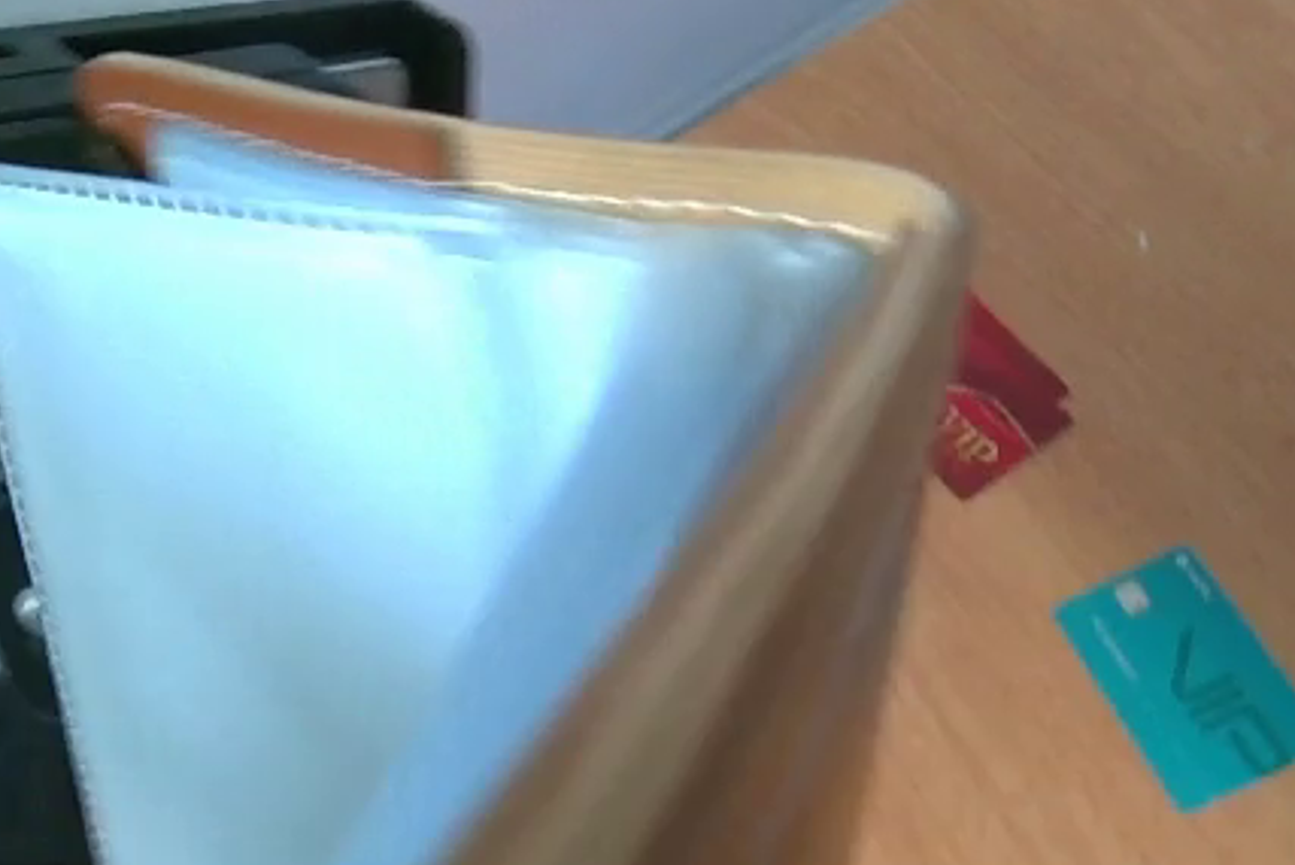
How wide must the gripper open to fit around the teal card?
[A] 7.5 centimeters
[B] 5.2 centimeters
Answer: [B]
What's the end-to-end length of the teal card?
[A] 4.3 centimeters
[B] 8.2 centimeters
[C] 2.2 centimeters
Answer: [B]
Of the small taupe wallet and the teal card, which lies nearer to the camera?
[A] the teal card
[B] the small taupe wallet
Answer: [B]
